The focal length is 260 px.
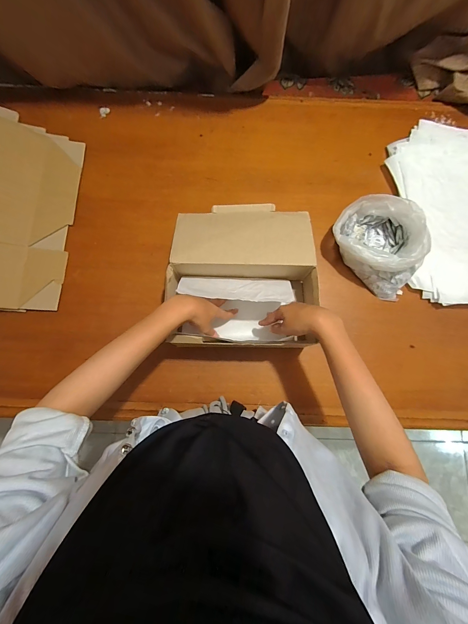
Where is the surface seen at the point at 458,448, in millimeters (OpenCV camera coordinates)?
(1067, 647, 1256)

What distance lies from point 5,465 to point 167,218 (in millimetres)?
520

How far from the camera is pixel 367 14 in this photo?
573 mm

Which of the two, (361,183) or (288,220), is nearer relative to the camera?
(288,220)

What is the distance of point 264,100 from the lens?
0.678m

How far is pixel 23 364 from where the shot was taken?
54.2cm

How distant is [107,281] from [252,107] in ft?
1.845

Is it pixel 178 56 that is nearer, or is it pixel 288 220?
pixel 288 220

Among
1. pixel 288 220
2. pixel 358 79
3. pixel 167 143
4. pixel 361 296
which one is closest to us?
pixel 288 220

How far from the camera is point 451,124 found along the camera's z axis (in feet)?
2.183

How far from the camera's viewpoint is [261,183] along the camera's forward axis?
639mm

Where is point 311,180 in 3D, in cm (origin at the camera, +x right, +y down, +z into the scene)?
(18.3, -31.2, 62.9)

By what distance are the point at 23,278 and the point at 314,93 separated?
0.858 m

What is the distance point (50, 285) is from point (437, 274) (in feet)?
2.717

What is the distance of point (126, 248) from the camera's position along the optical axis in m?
0.595

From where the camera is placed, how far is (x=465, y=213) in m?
0.599

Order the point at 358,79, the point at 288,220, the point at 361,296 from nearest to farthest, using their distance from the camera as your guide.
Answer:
1. the point at 288,220
2. the point at 361,296
3. the point at 358,79

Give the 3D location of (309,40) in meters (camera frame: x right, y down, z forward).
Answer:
(0.182, -0.657, 0.639)

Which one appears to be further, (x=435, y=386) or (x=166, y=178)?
(x=166, y=178)

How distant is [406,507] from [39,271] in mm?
710

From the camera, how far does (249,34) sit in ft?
1.809

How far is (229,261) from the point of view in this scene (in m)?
0.475

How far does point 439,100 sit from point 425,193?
32.2 centimetres
